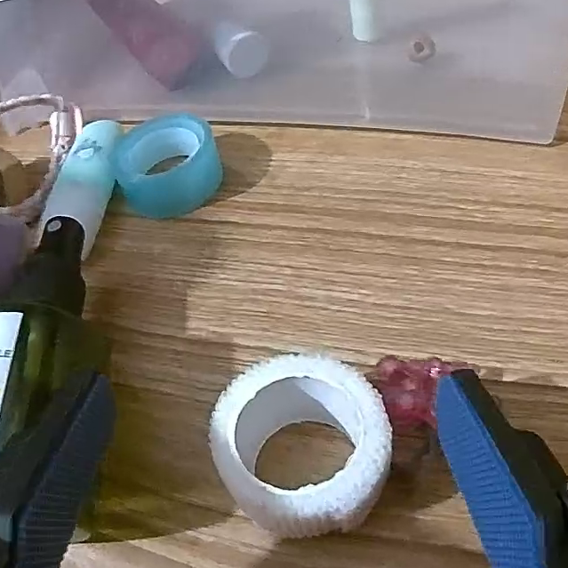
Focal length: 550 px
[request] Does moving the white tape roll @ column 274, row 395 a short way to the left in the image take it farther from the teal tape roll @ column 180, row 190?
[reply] No.
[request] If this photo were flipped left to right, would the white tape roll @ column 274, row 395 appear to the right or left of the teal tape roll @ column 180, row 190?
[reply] Left.
